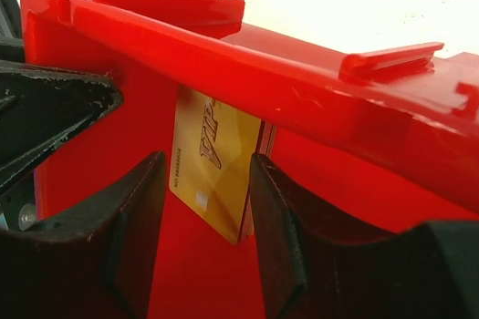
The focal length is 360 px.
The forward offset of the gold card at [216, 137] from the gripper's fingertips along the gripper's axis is 1.2 centimetres.
